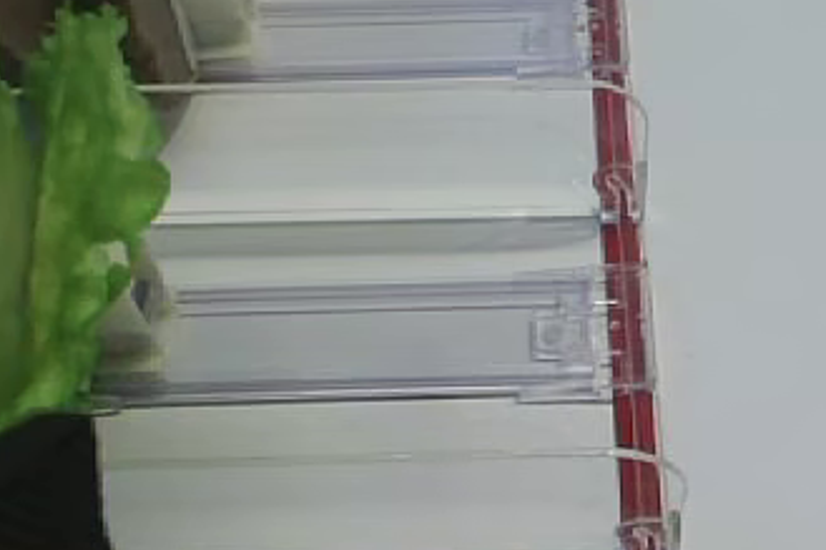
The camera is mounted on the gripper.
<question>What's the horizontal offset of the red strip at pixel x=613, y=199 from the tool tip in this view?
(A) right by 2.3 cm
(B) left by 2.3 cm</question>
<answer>(A) right by 2.3 cm</answer>
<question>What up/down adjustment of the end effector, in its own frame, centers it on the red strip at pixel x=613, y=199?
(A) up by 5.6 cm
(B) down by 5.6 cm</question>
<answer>(B) down by 5.6 cm</answer>
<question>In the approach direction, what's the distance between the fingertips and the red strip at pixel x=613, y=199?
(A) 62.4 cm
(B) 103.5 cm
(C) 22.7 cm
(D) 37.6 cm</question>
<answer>(C) 22.7 cm</answer>
